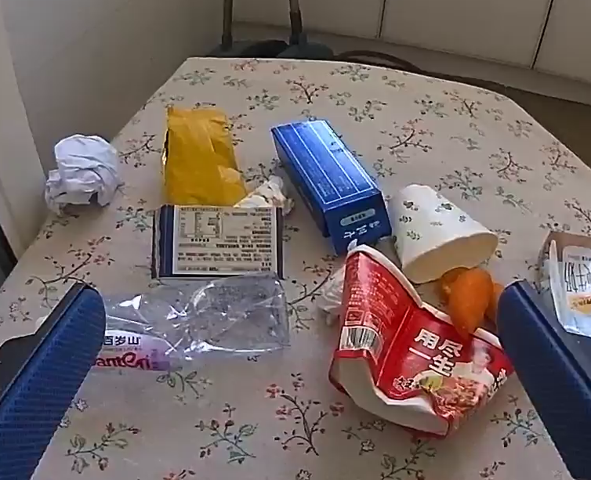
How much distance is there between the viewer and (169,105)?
0.546 metres

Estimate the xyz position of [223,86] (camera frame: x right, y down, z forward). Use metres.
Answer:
(-0.090, -0.189, 0.575)

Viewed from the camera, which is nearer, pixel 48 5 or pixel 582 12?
pixel 48 5

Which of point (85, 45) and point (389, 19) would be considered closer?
point (85, 45)

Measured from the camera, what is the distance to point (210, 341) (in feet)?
1.060

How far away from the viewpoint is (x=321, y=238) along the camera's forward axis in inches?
16.52

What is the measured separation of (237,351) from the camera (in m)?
0.330

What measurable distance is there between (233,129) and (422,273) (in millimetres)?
259

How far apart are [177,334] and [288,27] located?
997mm

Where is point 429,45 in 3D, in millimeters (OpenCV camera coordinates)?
(329, -468, 1079)

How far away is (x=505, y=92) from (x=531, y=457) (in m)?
1.050

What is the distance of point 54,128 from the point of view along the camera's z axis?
58.4 cm

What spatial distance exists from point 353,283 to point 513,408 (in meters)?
0.153

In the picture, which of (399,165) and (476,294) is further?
(399,165)

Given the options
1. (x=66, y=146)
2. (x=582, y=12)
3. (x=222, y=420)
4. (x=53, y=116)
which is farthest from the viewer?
(x=582, y=12)

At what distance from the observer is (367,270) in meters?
0.315

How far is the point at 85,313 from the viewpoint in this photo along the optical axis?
10.3 centimetres

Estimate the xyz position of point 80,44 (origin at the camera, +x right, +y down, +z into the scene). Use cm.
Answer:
(-30.6, -26.4, 59.0)

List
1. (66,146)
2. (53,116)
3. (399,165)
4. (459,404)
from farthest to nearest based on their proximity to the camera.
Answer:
(53,116) → (399,165) → (66,146) → (459,404)

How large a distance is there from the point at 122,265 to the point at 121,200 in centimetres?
7.7

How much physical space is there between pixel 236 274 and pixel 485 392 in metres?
0.198

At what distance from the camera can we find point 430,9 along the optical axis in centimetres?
100.9

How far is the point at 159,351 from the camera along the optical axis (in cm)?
29.5
